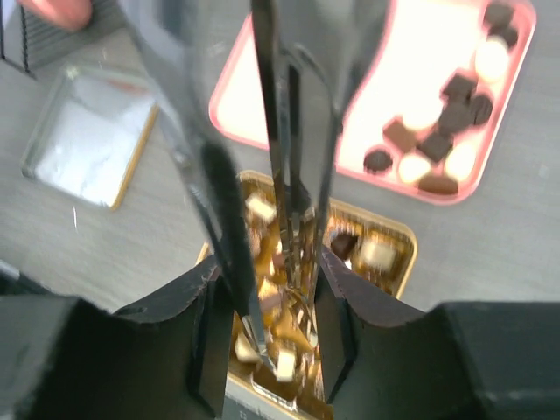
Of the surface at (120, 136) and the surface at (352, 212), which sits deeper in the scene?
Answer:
The surface at (120, 136).
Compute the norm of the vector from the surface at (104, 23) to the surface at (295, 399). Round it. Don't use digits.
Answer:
Fifty-six centimetres.
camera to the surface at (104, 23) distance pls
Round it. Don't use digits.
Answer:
Fifty centimetres.
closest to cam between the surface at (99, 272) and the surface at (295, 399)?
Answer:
The surface at (295, 399).
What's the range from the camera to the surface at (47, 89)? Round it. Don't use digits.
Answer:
Fifty-two centimetres.
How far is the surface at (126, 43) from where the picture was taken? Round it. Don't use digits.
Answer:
Forty-nine centimetres.
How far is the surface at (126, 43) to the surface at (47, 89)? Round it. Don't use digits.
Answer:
Fifteen centimetres.
